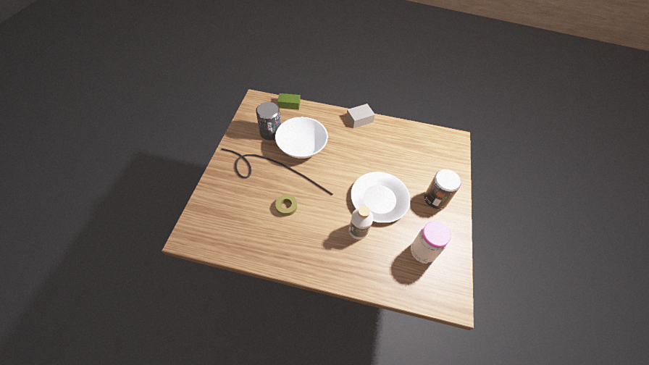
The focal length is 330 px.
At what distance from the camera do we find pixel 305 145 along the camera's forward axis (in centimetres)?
110.2

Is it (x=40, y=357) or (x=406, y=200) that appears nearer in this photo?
(x=406, y=200)

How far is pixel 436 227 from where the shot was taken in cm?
82.4

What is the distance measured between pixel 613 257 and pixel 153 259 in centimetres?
233.1

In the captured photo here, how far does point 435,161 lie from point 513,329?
3.204ft

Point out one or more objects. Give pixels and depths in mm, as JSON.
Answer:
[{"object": "box", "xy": [360, 116], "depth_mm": 1138}, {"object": "can", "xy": [268, 119], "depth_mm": 1028}]

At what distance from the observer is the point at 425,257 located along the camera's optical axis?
0.859 m

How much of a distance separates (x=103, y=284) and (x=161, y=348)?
42.8 cm

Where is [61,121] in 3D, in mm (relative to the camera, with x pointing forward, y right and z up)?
(2080, -1647, 384)

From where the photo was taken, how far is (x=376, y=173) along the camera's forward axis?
3.384ft

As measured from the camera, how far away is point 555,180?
6.498ft

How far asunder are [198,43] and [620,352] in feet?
10.288

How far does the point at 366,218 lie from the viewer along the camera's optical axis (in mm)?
853

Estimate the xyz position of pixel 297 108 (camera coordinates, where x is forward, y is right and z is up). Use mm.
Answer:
(1191, -98, 267)

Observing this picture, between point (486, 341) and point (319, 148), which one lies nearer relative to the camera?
point (319, 148)

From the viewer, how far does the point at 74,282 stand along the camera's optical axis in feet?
5.053

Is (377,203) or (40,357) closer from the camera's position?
(377,203)

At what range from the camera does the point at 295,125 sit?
1115mm
